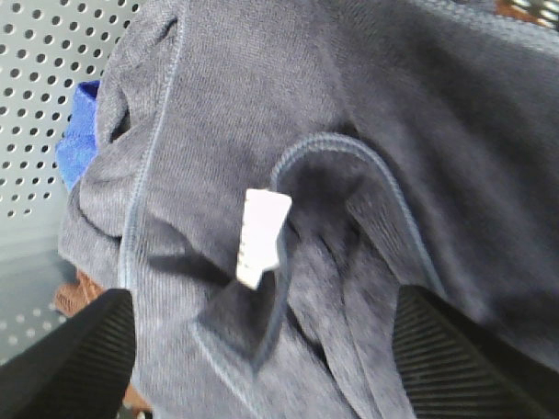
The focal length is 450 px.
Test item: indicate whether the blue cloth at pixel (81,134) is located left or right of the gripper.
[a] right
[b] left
b
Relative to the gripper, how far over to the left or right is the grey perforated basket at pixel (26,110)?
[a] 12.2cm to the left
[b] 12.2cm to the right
a
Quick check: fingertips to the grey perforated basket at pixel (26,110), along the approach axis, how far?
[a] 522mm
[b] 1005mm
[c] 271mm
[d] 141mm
d
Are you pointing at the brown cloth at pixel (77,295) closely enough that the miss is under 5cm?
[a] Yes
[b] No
b
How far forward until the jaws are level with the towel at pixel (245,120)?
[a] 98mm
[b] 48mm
a
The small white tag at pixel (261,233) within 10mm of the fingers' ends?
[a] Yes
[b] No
b
